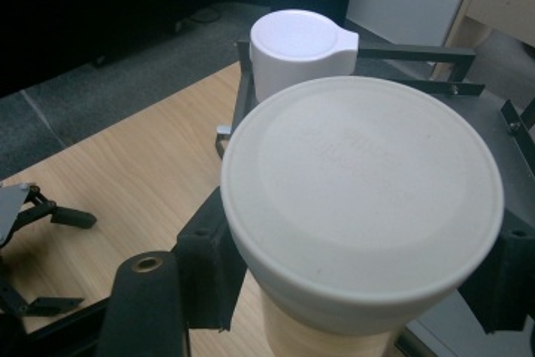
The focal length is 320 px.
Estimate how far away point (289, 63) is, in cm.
18.0
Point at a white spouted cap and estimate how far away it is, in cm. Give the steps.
Position in the image: (293, 49)
Opposite edges: (251, 61), (352, 31)
Apparent span = sqrt((352 - 251)**2 + (61 - 31)**2) = 105 px
Real span ~ 6.4 cm
Depth = focal length * real span / apparent span = 320 * 6.4 / 105 = 19.5 cm
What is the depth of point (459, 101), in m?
0.356
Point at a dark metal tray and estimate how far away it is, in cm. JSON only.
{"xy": [522, 191], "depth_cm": 29.0}
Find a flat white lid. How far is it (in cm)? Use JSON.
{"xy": [360, 185], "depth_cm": 5.5}
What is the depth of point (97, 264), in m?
0.340
